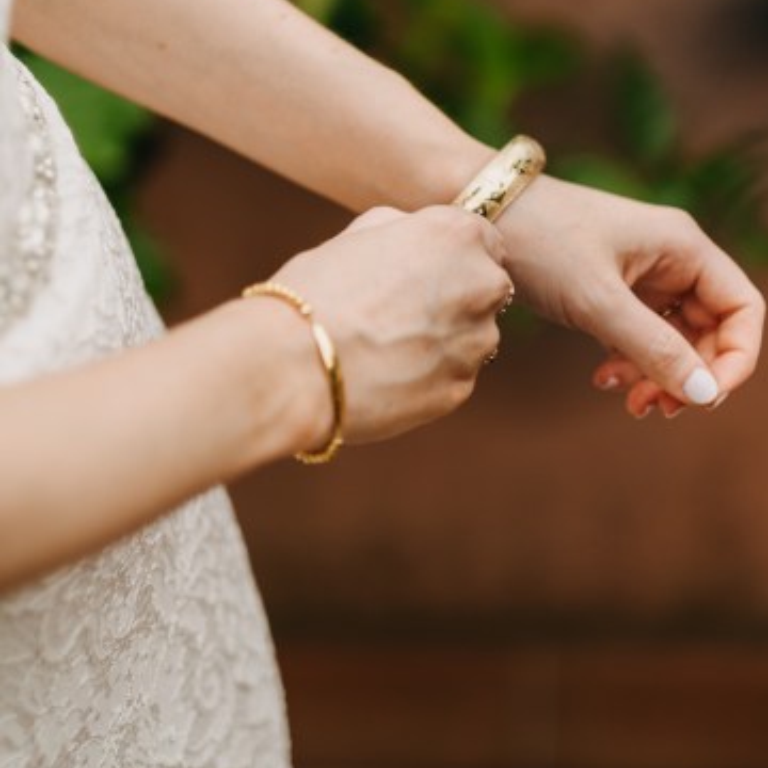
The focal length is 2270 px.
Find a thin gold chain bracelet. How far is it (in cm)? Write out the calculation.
Pixel: (325, 359)
Opposite edges: (280, 282), (338, 451)
Apparent size = sqrt((338 - 280)**2 + (451 - 282)**2) = 179 px
True size ~ 5.5 cm
Depth = focal length * true size / apparent size = 2270 * 5.5 / 179 = 69.7 cm
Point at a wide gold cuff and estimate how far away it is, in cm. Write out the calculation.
Pixel: (504, 178)
Opposite edges: (468, 210), (538, 144)
Apparent size = sqrt((538 - 468)**2 + (210 - 144)**2) = 96 px
True size ~ 3.6 cm
Depth = focal length * true size / apparent size = 2270 * 3.6 / 96 = 85.1 cm
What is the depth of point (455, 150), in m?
0.85
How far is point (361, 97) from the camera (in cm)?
84.7
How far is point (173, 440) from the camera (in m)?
0.67
